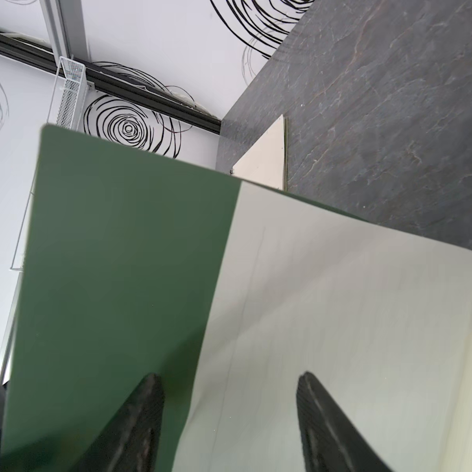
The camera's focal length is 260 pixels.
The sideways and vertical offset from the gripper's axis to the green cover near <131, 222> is 3.6 cm to the left and 5.0 cm up.
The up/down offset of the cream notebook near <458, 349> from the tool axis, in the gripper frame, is 3.1 cm down.
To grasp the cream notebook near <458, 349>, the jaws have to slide right.
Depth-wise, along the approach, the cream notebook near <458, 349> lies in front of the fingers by 4.3 cm.
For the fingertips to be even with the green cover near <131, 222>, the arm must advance 2.3 cm.
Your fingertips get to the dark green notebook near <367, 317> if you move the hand 6.3 cm to the right, 0.2 cm up and 3.1 cm forward.
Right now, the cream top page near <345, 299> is 6.1 cm from the gripper tips.
